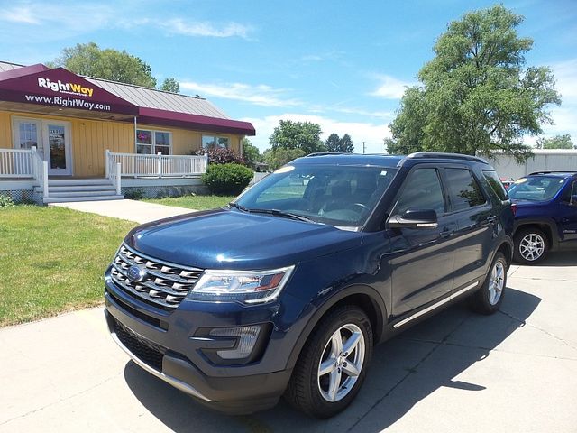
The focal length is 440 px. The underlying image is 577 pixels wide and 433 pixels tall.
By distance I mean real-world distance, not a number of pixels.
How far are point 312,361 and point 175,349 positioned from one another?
853mm

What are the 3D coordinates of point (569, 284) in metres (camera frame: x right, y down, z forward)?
(4.23, 1.03, 6.59)

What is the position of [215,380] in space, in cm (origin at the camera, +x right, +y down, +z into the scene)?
(-42, 94, 251)

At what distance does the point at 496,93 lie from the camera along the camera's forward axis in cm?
2912

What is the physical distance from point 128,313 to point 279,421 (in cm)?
127

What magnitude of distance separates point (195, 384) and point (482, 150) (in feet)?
109

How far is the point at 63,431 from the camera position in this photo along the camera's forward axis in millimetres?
2816

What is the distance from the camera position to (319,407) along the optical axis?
2906 millimetres

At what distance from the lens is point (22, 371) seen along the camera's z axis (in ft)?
11.6

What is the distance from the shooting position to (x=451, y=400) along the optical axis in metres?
3.31

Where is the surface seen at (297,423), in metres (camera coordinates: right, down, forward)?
(0.06, 1.41, 2.98)

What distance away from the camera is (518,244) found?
794 cm

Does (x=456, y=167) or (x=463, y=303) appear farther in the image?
(x=463, y=303)

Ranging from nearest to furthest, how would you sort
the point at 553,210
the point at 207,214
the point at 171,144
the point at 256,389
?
the point at 256,389
the point at 207,214
the point at 553,210
the point at 171,144

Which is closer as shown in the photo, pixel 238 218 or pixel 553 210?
pixel 238 218

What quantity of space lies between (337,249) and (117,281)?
1.63 m

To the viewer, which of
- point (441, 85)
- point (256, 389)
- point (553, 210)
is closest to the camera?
point (256, 389)

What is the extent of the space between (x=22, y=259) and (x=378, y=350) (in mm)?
5516

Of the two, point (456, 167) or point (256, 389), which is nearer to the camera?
point (256, 389)

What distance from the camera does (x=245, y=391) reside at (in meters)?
2.55

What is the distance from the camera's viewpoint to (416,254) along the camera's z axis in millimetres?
3639

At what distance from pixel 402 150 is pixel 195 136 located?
161 feet

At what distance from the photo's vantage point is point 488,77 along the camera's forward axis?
101 feet
